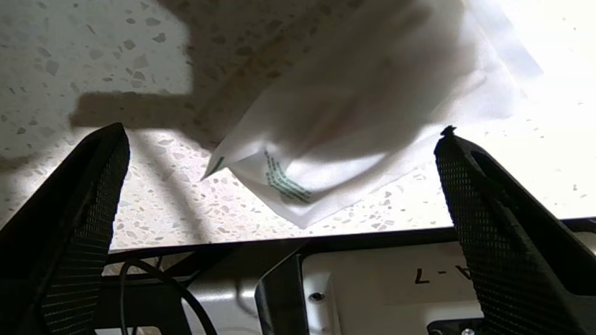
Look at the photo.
the point at (137, 173) depth from viewpoint - 7 in
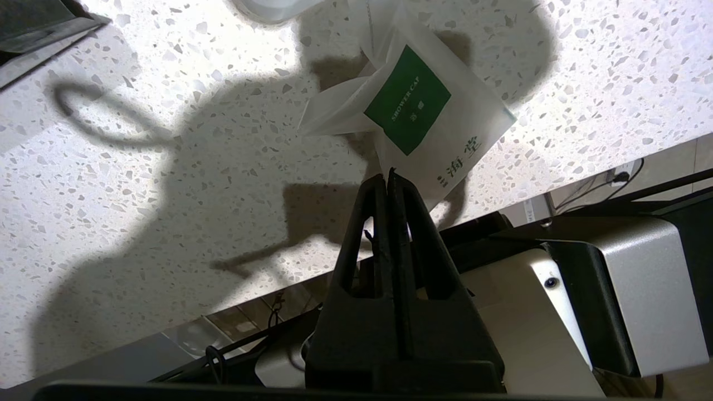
the point at (257, 42) depth from viewpoint - 6 in
